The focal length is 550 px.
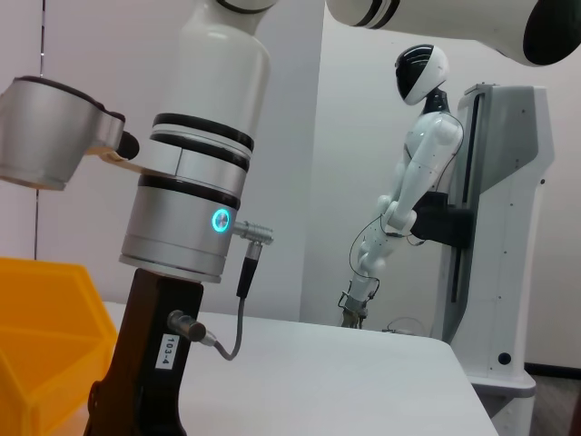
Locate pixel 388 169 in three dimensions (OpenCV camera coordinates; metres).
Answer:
(0.476, -0.235, 2.545)

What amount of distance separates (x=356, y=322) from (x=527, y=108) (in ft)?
3.081

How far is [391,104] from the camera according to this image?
8.155ft

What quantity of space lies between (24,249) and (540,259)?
245.0 cm

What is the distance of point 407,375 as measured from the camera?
60.5 cm

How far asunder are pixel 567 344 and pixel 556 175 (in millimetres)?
824

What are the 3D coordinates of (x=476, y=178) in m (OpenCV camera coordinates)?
(0.648, -0.142, 1.883)

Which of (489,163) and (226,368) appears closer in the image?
(226,368)

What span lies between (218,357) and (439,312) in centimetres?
163.9

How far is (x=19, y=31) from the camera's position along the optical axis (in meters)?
0.747

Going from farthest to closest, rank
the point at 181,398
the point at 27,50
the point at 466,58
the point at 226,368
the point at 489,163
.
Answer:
the point at 466,58, the point at 489,163, the point at 27,50, the point at 226,368, the point at 181,398

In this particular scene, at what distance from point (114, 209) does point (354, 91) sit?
6.066ft

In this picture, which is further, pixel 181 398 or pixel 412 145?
pixel 412 145

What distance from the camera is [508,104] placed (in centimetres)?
183.4

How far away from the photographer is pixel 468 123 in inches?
74.48

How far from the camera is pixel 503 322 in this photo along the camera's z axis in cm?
195.9

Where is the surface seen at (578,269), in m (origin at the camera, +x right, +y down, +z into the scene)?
(1.386, 0.230, 2.635)

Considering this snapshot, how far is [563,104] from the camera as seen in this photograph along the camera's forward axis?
8.170 ft

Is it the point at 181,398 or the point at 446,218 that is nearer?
the point at 181,398

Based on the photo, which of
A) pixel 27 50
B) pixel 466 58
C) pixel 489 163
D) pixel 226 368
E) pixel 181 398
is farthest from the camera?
pixel 466 58

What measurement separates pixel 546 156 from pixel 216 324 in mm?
1487

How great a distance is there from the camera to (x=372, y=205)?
8.494 ft

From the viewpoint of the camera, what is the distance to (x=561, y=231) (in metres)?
2.615
